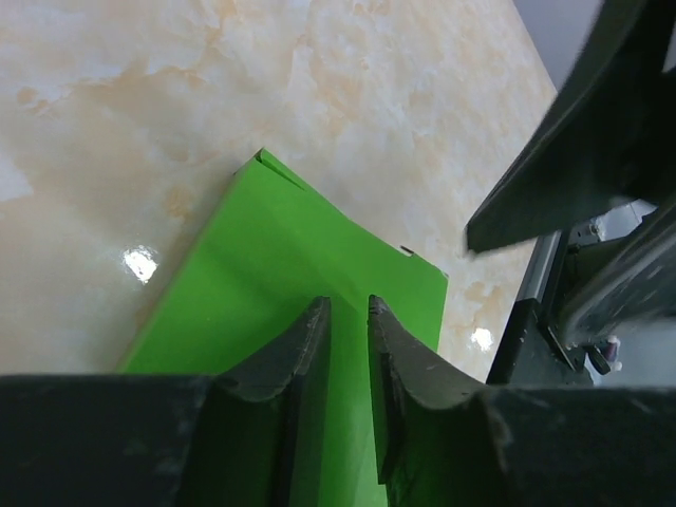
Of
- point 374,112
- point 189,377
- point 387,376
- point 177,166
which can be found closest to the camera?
point 189,377

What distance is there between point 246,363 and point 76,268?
0.287 feet

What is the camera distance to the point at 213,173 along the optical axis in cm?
17.9

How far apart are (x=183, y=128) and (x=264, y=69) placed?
0.205 ft

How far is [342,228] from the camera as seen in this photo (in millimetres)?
173

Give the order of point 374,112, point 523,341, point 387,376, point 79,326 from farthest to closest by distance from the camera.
point 523,341 > point 374,112 > point 79,326 > point 387,376

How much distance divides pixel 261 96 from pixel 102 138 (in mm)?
81

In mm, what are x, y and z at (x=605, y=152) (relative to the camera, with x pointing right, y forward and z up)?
(94, 146, 36)

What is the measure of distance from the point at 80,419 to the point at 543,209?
0.15 meters

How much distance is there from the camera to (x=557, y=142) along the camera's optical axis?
0.452ft

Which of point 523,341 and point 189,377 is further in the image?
point 523,341

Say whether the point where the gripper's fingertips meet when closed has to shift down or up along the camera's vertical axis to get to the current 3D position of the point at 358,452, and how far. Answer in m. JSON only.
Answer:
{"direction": "down", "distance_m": 0.053}

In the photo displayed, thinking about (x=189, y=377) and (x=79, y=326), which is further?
(x=79, y=326)

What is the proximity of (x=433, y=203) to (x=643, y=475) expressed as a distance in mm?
265

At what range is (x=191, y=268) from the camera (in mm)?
133

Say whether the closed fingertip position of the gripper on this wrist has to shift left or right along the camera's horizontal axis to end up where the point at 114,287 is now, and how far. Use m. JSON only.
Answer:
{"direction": "left", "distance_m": 0.081}

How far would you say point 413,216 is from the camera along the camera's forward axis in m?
0.27

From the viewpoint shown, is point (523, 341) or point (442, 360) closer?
point (442, 360)

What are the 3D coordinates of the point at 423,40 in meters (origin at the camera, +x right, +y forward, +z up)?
(0.064, 0.327, 0.170)

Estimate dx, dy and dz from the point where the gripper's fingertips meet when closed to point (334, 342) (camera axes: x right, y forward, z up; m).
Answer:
(-0.004, 0.005, -0.014)

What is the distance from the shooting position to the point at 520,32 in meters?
0.49

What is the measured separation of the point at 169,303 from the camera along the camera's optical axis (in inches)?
4.99

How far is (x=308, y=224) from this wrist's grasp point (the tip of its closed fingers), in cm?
3.7

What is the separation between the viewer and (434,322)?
0.19m

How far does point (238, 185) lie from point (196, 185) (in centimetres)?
3.0

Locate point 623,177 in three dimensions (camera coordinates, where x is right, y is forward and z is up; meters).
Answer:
(0.106, 0.154, 0.029)

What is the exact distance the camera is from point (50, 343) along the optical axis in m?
0.13
